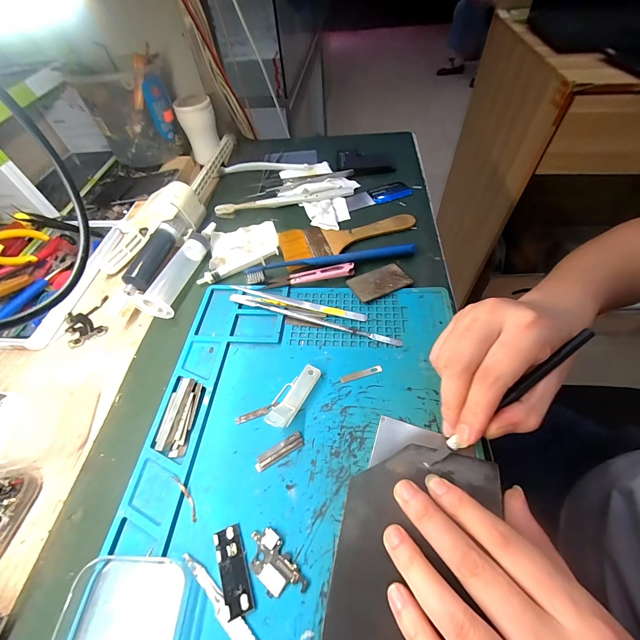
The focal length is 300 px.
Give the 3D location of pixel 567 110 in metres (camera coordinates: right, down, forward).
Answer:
(0.430, -0.363, 0.515)

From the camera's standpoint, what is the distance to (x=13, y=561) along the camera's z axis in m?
0.20

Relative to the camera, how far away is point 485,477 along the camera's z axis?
197 mm

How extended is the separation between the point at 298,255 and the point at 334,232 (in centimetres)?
5.6

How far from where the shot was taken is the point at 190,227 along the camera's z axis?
0.37 m

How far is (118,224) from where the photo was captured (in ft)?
1.27

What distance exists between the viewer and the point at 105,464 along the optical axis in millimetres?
226

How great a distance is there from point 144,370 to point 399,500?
0.775 feet

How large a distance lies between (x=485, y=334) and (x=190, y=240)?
0.31 m

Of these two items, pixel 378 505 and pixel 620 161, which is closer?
pixel 378 505

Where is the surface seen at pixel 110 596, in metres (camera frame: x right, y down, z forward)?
(-0.124, 0.163, 0.175)

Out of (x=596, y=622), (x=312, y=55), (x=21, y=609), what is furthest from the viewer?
(x=312, y=55)

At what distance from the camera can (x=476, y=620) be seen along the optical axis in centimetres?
13.7

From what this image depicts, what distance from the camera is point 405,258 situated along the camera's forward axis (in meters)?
0.32

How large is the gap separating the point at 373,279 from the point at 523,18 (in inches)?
37.05

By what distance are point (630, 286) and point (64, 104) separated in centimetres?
78.0

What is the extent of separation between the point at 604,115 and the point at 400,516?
750mm

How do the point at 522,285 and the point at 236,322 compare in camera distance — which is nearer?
the point at 236,322

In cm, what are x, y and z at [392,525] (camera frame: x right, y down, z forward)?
(4.5, 12.8, 18.5)

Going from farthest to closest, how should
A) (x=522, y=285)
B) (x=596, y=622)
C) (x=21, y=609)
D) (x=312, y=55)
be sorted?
(x=312, y=55) → (x=522, y=285) → (x=21, y=609) → (x=596, y=622)

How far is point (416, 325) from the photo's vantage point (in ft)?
0.90

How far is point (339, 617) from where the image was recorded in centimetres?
15.8

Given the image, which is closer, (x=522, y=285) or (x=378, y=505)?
(x=378, y=505)
